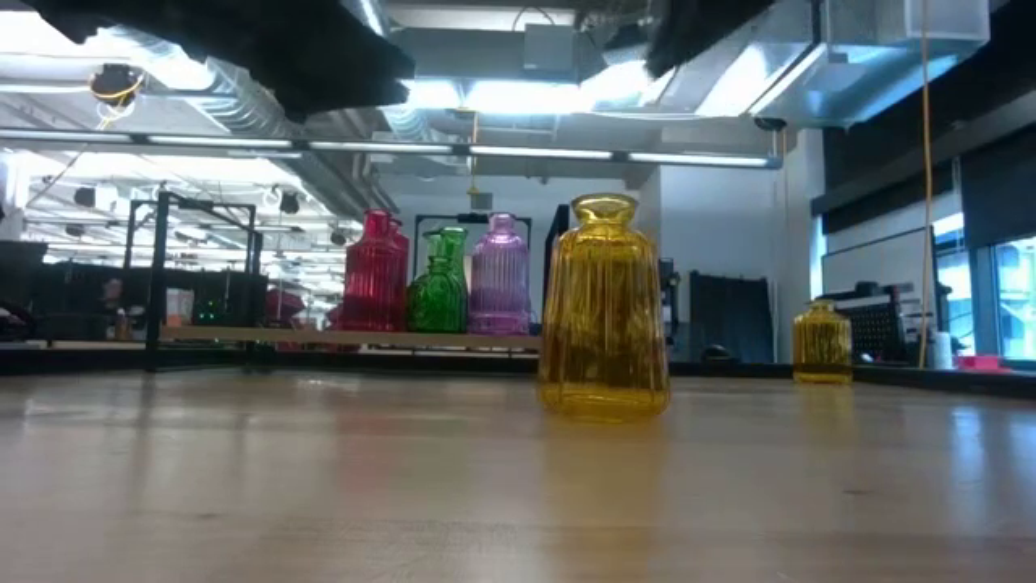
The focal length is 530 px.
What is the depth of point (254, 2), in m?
0.267
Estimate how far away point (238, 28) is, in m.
0.326
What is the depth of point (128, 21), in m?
0.328
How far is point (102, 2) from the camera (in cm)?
31.7
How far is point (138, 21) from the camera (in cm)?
32.7
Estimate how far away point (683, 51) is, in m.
0.237
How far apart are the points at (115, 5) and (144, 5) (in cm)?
1.8
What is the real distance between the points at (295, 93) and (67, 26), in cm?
13.1
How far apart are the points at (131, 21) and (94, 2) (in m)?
0.019
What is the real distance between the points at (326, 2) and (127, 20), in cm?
12.5
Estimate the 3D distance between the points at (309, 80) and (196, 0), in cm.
8.3
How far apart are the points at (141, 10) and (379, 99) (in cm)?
14.7
